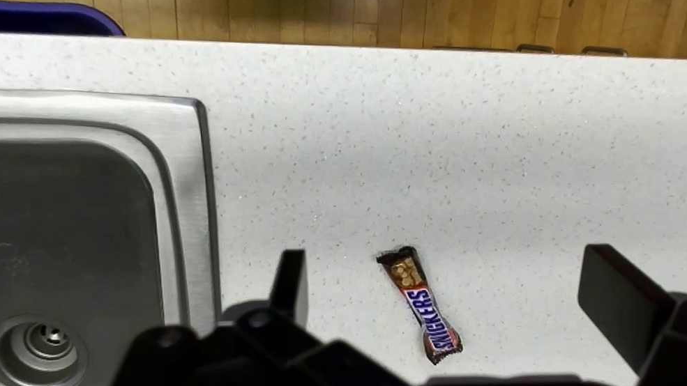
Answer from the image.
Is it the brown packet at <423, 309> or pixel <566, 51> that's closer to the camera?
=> brown packet at <423, 309>
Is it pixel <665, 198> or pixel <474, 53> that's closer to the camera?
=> pixel <474, 53>
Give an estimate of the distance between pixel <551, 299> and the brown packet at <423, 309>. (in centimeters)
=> 14
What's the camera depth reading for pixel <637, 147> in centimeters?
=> 46
